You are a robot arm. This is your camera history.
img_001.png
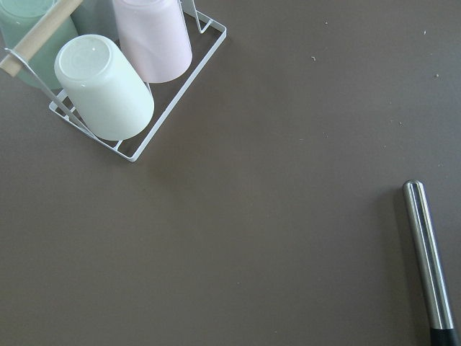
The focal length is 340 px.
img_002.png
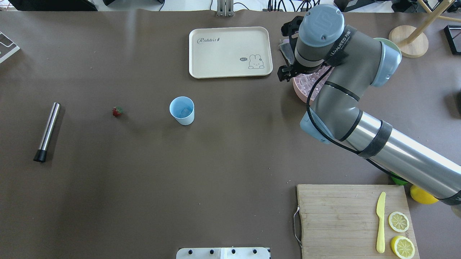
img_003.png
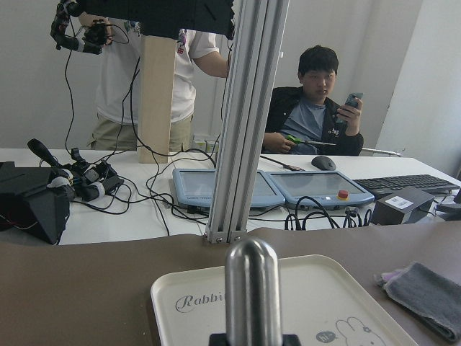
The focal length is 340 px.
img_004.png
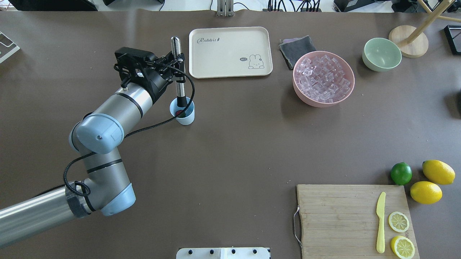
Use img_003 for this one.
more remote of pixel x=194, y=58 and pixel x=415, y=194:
pixel x=194, y=58
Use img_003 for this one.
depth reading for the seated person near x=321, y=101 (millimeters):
1694
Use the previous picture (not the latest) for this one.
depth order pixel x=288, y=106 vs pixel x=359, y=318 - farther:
pixel x=288, y=106
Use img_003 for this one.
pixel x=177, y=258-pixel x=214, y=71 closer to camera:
pixel x=177, y=258
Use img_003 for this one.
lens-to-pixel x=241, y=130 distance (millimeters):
497
